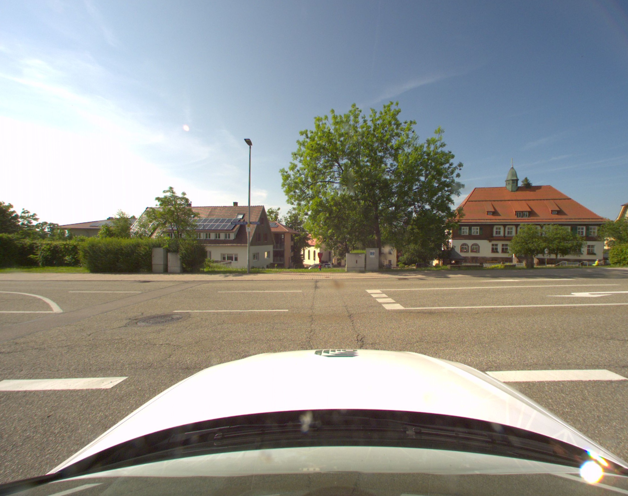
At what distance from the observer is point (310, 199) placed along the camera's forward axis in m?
18.3

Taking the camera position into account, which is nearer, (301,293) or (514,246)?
(301,293)

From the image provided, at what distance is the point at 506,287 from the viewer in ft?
30.7

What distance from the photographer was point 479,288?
9295mm

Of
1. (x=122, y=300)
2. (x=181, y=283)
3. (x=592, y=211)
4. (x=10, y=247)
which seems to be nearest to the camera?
(x=122, y=300)

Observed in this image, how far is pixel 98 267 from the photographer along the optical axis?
17.6 metres

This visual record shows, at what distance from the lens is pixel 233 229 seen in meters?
40.4

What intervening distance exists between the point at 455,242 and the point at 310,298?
5610 cm

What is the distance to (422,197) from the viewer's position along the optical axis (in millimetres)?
16358

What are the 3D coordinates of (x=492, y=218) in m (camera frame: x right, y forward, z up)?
(37.59, 52.39, 6.02)

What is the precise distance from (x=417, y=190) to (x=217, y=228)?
1305 inches

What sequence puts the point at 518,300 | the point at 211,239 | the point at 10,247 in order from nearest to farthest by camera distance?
the point at 518,300, the point at 10,247, the point at 211,239

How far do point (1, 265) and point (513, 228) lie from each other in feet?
240

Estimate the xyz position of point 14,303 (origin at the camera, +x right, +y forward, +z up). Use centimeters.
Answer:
(-921, 877, -169)

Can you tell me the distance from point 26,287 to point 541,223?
69.8 meters

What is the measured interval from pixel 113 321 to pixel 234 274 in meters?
9.15

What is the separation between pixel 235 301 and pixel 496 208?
63.2m

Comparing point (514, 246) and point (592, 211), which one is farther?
point (592, 211)

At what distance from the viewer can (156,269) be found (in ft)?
54.4

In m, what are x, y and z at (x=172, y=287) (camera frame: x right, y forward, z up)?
(-5.96, 11.60, -1.65)

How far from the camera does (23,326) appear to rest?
599 centimetres

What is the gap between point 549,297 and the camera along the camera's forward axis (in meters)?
7.60

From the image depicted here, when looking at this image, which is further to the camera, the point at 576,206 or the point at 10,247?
the point at 576,206
